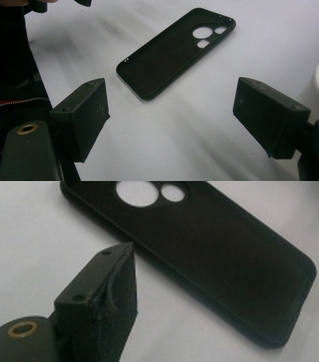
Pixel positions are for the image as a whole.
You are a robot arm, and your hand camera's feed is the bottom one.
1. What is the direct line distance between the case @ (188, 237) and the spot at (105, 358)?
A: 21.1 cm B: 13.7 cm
B
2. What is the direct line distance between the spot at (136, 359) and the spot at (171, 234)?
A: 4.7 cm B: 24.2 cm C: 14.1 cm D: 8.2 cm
D
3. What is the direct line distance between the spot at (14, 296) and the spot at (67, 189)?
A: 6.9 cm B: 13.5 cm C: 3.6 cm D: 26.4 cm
A
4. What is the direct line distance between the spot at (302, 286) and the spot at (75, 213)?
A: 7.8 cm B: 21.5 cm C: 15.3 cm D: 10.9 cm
C
